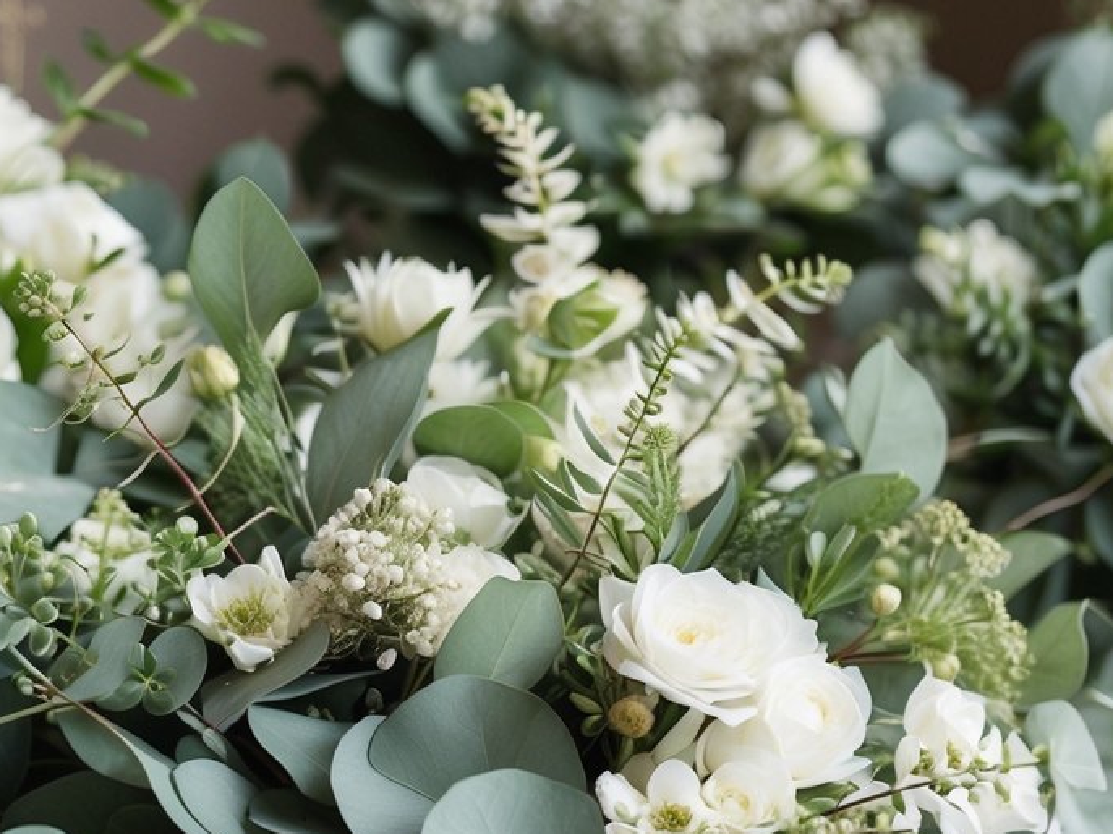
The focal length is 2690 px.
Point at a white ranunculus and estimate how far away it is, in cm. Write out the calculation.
Location: (700, 637)
Opposite edges: (603, 619), (817, 653)
Size in the image = √((817 - 603)² + (653 - 619)²) = 217 px
Actual size ≈ 5.8 cm
Depth = focal length · actual size / size in the image = 2690 · 5.8 / 217 = 71.9 cm
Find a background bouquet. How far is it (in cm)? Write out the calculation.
Location: (626, 65)
Opposite edges: (307, 76), (921, 65)
Size in the image = √((921 - 307)² + (76 - 65)²) = 614 px
Actual size ≈ 30.8 cm
Depth = focal length · actual size / size in the image = 2690 · 30.8 / 614 = 134.9 cm
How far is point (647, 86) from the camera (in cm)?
138.1
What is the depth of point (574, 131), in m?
1.300
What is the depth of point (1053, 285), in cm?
109.2
